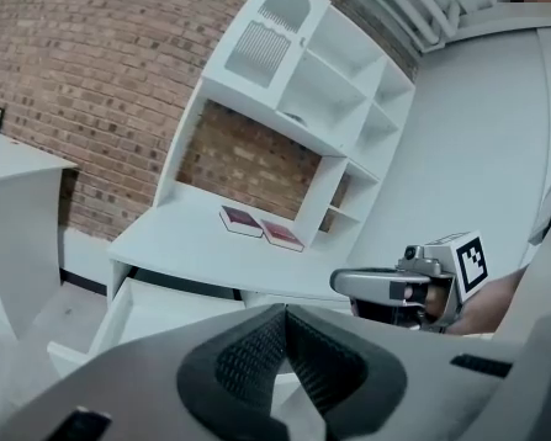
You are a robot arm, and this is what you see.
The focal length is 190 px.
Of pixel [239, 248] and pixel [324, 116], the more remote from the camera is pixel [324, 116].
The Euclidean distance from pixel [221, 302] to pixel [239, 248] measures 7.5 inches.
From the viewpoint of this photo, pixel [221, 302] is 20.6 inches away.
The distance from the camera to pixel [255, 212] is 40.8 inches.
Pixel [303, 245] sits 34.4 inches from the camera.
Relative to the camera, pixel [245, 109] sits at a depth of 29.4 inches.
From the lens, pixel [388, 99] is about 37.6 inches away.
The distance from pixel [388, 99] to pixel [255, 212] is 44.4 inches.
